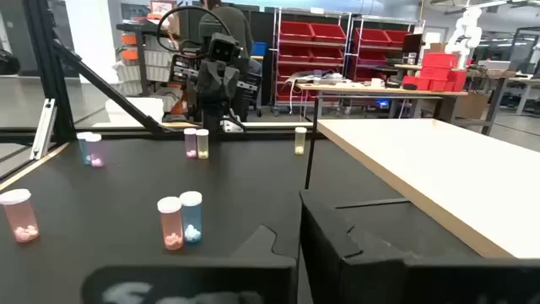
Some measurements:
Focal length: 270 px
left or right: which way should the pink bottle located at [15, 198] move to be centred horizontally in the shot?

right

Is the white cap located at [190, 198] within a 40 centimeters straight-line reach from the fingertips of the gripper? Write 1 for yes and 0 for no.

1

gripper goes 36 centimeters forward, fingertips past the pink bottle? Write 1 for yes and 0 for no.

1

